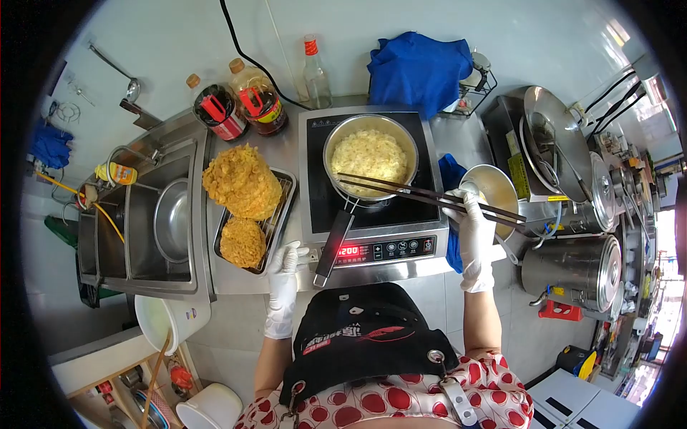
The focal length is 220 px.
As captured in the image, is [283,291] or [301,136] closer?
[283,291]

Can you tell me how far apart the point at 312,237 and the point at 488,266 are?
371 mm

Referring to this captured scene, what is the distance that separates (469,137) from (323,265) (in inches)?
30.67

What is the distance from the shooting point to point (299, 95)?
0.61m

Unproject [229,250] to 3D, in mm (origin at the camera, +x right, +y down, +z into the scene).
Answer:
(-354, 68, 532)

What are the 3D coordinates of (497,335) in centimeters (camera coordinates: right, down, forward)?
(27.1, 21.2, 32.2)

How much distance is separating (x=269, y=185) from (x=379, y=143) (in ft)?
0.91

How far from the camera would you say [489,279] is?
321mm

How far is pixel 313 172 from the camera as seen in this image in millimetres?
512

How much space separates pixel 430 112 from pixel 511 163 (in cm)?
37.3

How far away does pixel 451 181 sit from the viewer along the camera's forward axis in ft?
1.99

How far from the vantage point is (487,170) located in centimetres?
57.8

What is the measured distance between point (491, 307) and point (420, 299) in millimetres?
1096

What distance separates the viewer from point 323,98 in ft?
2.05

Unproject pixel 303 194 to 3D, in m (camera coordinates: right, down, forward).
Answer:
(-0.128, -0.075, 0.505)

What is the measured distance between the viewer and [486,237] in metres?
0.31

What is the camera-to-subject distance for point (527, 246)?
124.8 cm

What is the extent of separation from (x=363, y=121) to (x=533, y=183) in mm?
612

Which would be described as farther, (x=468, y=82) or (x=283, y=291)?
(x=468, y=82)

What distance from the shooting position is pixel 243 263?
53.5 cm
